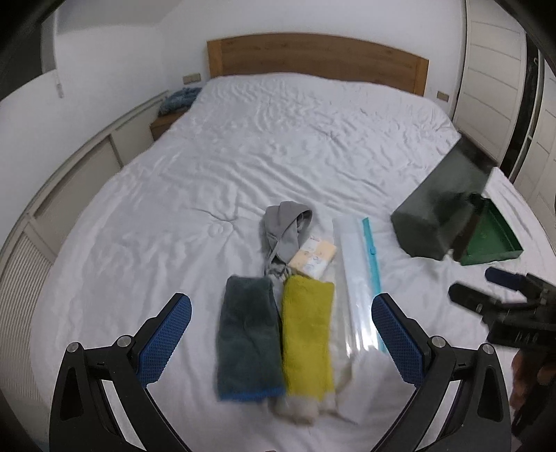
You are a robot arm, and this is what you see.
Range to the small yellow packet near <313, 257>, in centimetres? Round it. approximately 32 centimetres
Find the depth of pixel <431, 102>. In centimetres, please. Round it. approximately 101 centimetres
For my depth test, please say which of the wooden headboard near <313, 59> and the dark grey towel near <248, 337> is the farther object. the wooden headboard
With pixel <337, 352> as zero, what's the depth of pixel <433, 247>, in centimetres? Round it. approximately 7 centimetres
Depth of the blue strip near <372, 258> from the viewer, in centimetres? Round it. approximately 33 centimetres
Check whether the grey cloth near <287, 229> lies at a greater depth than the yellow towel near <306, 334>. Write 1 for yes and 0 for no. 1
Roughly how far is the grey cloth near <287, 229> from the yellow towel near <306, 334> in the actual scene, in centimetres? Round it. approximately 16 centimetres
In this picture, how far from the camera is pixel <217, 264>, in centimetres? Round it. approximately 33 centimetres
